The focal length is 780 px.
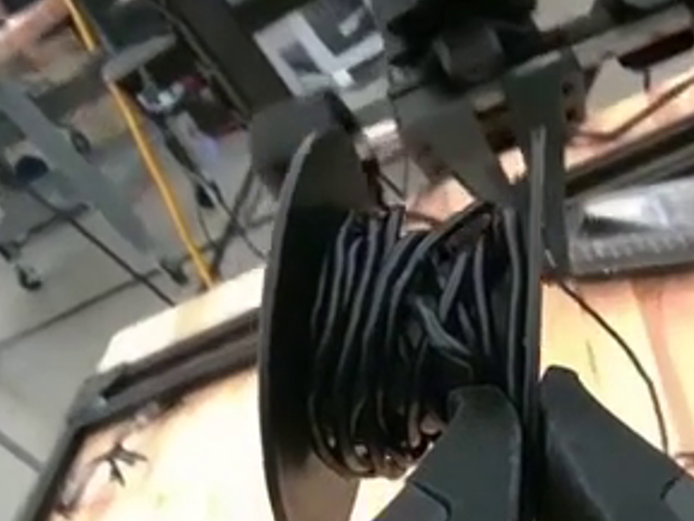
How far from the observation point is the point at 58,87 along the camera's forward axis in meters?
3.126

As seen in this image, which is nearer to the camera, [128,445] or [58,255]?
[128,445]

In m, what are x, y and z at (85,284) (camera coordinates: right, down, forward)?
(-1.145, 0.111, 3.632)

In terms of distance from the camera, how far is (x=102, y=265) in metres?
3.712

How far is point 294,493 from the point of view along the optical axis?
0.386ft

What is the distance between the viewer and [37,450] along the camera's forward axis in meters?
2.656

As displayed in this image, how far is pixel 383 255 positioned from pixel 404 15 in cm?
17.4

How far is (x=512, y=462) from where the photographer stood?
0.076 m

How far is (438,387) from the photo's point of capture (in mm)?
117

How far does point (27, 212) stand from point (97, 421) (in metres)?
2.947

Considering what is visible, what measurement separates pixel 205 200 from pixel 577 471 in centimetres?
336.5

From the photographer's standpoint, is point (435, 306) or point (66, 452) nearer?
point (435, 306)

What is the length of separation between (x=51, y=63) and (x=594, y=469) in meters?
3.380

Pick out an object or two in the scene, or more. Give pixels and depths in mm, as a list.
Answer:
- spool [373,337]: 120 mm

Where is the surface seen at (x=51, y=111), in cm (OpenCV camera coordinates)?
(-109.4, -55.6, 310.5)

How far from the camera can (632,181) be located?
2.077 feet

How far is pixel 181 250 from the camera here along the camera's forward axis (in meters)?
3.153

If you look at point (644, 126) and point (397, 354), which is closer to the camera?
point (397, 354)
